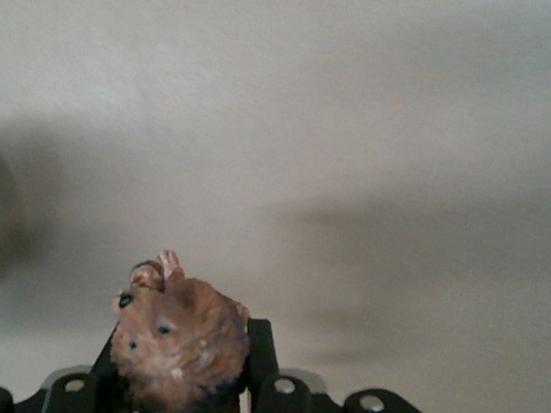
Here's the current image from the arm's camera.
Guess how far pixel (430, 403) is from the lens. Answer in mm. 266 mm
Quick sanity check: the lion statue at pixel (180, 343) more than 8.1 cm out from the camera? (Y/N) Y
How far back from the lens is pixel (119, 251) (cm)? 26.4 cm
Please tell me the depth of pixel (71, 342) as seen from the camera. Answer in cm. 28.3 cm
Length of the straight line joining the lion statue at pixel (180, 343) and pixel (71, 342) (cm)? 20.1 cm
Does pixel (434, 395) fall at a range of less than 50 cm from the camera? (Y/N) Y
